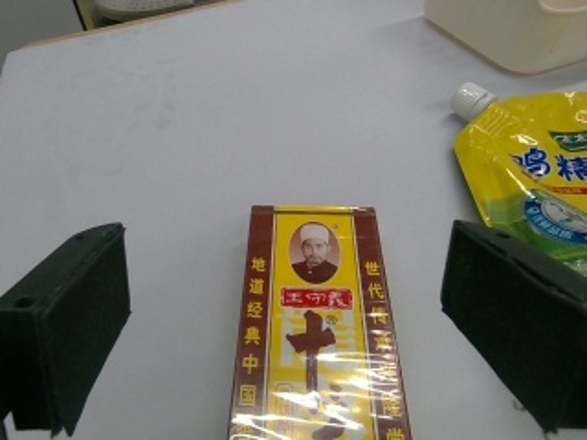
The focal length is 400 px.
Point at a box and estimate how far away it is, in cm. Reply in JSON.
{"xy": [318, 384], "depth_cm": 13.5}
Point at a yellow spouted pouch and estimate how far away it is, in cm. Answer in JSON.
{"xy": [542, 143], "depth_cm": 22.4}
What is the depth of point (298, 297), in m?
0.158
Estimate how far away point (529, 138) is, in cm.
22.7
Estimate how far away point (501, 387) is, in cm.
15.2
